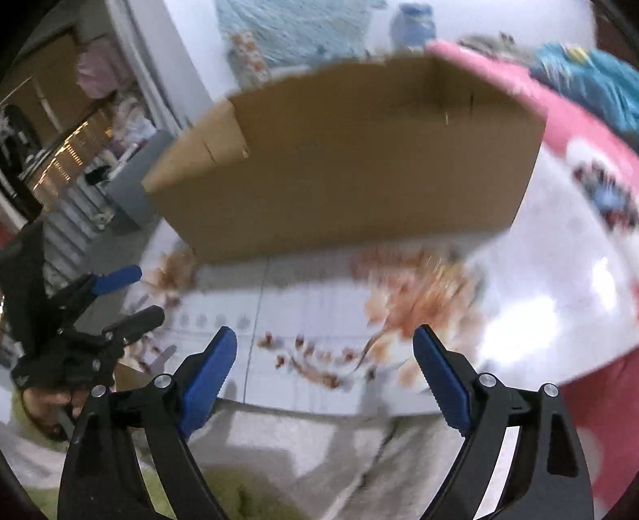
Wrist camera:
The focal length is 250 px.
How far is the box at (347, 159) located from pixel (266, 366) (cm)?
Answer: 16.5 centimetres
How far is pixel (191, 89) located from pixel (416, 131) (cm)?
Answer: 195.2 centimetres
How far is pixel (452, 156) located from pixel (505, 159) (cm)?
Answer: 4.6 centimetres
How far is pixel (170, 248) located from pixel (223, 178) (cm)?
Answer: 18.1 centimetres
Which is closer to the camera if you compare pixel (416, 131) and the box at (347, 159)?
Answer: Pixel (416, 131)
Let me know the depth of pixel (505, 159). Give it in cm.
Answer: 13.7 centimetres
